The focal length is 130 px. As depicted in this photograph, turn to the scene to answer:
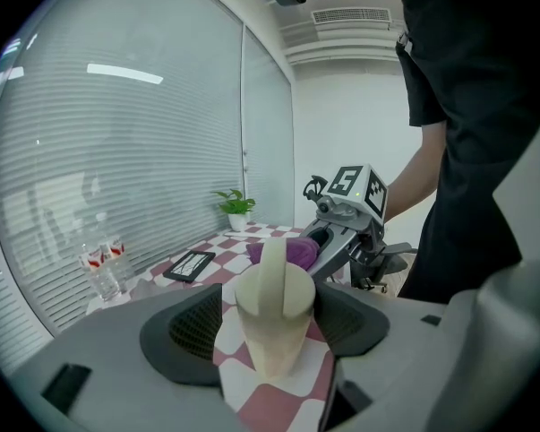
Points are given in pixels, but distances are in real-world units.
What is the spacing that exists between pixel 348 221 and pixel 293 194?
1.639m

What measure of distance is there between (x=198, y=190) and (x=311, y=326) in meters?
0.642

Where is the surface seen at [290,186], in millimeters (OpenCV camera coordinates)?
(259, -367, 1667)

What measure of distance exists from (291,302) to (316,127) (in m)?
1.988

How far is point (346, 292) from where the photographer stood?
0.064 m

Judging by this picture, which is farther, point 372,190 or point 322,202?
point 322,202

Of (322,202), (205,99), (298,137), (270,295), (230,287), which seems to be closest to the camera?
(270,295)

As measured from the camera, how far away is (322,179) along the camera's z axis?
2.656 ft

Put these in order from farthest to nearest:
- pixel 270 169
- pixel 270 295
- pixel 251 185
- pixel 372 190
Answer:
pixel 270 169, pixel 251 185, pixel 372 190, pixel 270 295

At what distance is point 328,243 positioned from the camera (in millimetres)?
174

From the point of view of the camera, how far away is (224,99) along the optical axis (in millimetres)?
607

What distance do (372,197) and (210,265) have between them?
45.5 centimetres

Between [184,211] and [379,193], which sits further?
[184,211]

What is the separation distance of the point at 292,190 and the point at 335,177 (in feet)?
5.130

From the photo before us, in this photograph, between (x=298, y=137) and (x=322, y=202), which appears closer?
(x=322, y=202)

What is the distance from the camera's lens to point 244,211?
0.664 metres

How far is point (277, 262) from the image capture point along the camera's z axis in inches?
2.82

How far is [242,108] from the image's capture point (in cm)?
73.1

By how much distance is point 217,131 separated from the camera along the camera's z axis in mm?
617

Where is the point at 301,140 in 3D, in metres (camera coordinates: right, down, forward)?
(0.414, -1.008, 1.637)

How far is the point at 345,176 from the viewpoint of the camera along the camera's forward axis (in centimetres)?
18.7

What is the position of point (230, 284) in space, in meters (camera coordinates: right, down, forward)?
(-0.104, 0.180, 0.326)

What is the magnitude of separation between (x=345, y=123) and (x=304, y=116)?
53.7 centimetres
